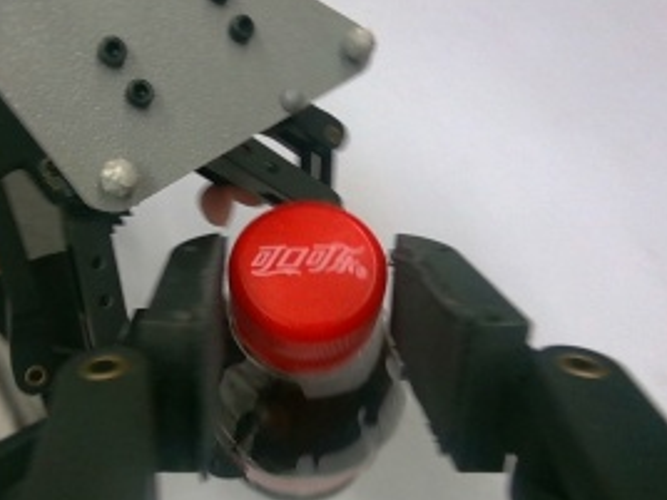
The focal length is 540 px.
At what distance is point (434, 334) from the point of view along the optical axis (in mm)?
83

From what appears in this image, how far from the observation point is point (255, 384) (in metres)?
0.12

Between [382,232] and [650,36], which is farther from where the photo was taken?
[650,36]

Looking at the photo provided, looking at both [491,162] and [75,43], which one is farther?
[491,162]

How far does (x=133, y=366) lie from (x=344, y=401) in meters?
0.07

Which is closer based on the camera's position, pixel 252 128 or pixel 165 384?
pixel 165 384

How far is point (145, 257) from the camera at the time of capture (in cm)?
32.1

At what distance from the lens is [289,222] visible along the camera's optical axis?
9.2cm

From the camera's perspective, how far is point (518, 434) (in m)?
0.08

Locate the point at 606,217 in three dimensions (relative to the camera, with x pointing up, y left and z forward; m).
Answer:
(0.020, -0.164, 0.353)

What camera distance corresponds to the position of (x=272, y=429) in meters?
0.12

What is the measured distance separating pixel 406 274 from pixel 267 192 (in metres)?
0.07

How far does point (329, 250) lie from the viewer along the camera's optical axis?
9.0 centimetres

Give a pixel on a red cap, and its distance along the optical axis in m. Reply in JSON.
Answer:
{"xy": [307, 282], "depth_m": 0.089}

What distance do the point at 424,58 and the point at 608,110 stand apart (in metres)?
0.13

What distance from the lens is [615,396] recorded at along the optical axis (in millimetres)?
66

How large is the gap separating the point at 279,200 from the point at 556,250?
232mm

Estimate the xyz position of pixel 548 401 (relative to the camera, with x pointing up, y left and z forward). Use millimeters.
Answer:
(-18, -25, 66)
